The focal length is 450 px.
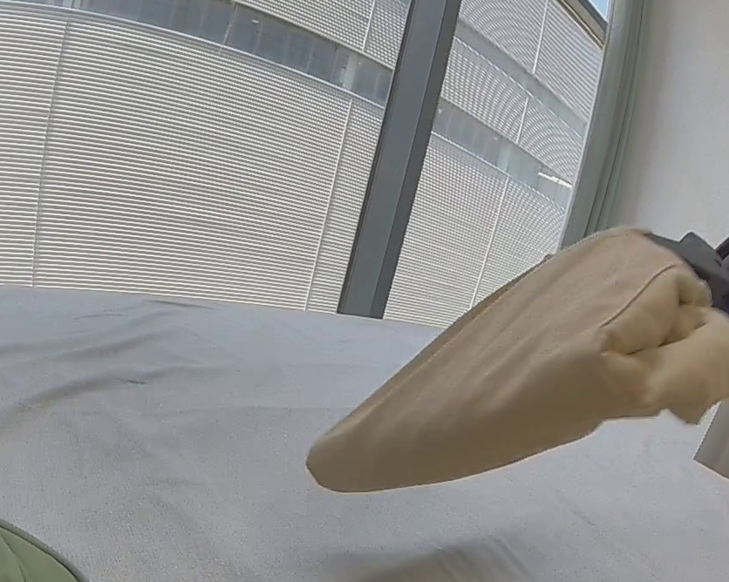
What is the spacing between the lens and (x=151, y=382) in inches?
20.01

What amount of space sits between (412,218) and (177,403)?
1.30 meters

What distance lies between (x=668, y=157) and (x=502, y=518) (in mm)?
2095

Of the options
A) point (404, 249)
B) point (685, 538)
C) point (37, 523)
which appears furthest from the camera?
point (404, 249)

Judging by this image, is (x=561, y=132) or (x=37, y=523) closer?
(x=37, y=523)

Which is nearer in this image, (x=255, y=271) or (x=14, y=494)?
(x=14, y=494)

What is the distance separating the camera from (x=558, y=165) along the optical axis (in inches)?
82.95

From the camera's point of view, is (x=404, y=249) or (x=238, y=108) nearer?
(x=238, y=108)

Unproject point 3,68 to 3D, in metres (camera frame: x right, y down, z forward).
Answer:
(-0.783, -0.579, 0.842)

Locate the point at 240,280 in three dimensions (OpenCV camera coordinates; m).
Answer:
(-0.377, -0.040, 1.376)

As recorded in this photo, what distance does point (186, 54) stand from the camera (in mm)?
1142

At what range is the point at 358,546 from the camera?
30.8 cm

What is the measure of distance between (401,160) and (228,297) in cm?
71.2

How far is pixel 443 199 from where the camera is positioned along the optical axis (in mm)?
1726

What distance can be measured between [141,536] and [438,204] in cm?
160.4

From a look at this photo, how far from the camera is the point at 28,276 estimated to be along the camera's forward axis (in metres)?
0.95

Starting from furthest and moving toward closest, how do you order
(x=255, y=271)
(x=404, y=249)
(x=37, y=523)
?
(x=404, y=249) > (x=255, y=271) > (x=37, y=523)

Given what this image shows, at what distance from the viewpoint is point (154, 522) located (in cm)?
26.5

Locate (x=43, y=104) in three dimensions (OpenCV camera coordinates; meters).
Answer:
(-0.725, -0.495, 0.921)

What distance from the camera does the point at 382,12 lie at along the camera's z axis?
1.51 meters

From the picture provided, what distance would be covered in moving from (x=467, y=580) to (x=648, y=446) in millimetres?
818

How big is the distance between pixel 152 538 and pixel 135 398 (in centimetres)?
23.4

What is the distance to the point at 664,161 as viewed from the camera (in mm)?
1906
